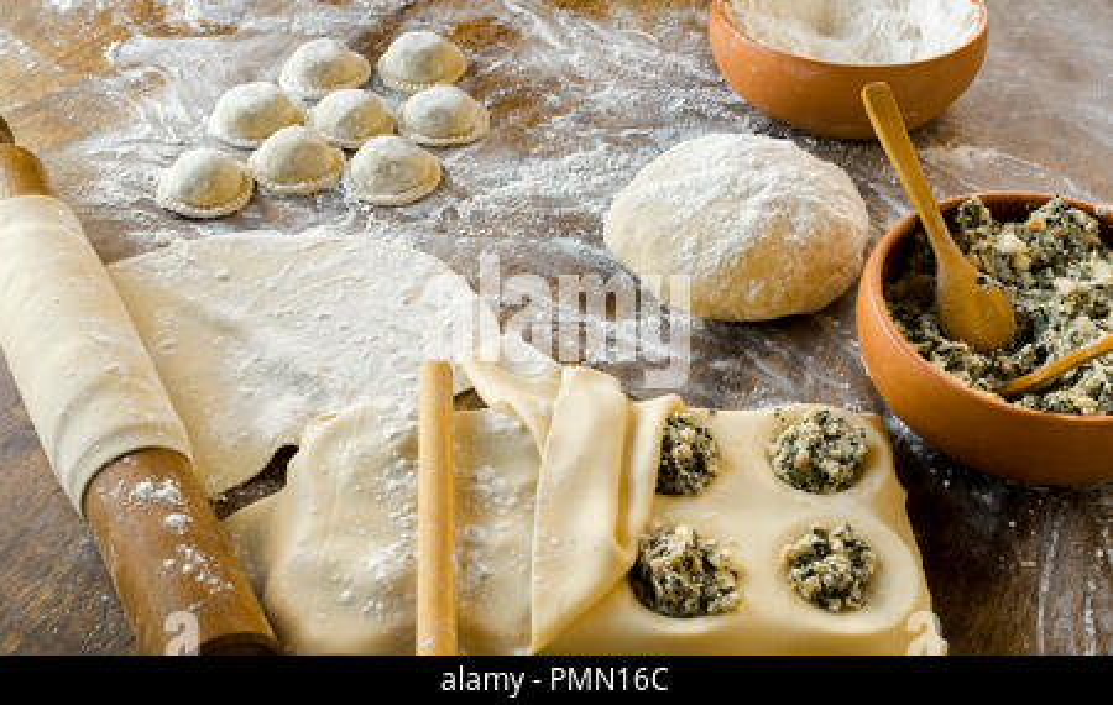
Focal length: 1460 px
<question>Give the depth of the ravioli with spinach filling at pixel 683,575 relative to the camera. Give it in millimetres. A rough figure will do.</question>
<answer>633mm</answer>
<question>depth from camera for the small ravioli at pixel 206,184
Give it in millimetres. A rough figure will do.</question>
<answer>871mm</answer>
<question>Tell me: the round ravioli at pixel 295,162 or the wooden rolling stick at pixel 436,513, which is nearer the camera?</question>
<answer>the wooden rolling stick</answer>
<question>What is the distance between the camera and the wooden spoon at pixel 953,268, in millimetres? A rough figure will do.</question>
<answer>715mm</answer>
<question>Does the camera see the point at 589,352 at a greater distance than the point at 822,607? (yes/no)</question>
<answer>yes</answer>
